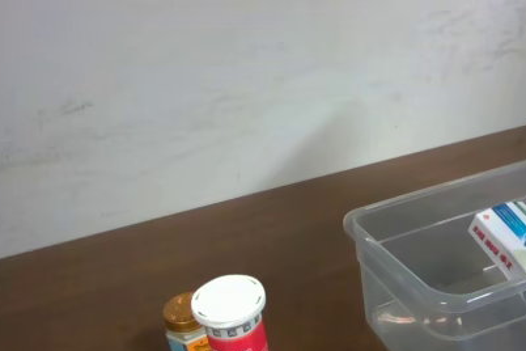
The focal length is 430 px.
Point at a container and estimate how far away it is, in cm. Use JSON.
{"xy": [454, 321], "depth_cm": 24.4}
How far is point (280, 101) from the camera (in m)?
0.606
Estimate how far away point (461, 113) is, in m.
0.707
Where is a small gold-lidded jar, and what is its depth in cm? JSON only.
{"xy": [186, 333], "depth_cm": 33.2}
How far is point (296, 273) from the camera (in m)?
0.450
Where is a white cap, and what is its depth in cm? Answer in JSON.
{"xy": [229, 299], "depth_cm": 18.4}
